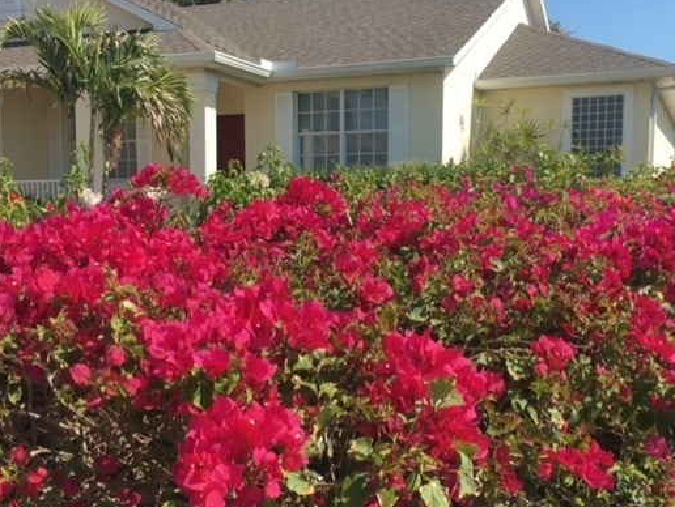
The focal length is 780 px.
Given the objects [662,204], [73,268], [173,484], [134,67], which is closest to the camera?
[173,484]

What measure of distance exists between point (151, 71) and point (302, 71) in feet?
9.61

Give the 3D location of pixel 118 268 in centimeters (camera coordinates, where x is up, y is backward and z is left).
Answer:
(-4, -229, 65)

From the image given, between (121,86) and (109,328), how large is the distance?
32.9ft

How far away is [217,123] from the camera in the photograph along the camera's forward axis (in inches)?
635

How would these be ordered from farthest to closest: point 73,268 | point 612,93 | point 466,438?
point 612,93, point 73,268, point 466,438

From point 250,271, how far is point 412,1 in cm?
1460

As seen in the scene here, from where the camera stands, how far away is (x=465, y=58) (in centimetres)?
1364

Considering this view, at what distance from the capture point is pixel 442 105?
13.0 metres

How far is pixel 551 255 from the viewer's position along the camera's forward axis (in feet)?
9.22

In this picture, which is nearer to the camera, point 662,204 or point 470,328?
point 470,328

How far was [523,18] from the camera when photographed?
671 inches

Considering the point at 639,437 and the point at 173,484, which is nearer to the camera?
the point at 173,484

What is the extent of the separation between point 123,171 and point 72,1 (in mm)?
3264

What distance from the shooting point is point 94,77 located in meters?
11.3

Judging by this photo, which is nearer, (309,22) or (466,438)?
(466,438)

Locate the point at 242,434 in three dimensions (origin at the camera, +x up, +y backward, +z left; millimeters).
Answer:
(-323, -1393, 169)

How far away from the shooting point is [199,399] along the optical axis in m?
1.53

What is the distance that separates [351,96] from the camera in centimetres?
1382

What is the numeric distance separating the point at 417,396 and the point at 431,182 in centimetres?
676

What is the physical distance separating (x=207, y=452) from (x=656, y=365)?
1.44m

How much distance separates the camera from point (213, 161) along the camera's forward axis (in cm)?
1334

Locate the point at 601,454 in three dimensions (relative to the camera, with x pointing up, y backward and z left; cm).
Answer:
(-52, -205, -68)
